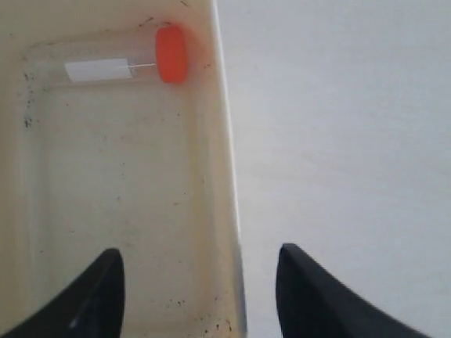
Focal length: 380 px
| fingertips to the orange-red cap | 0.171 m |
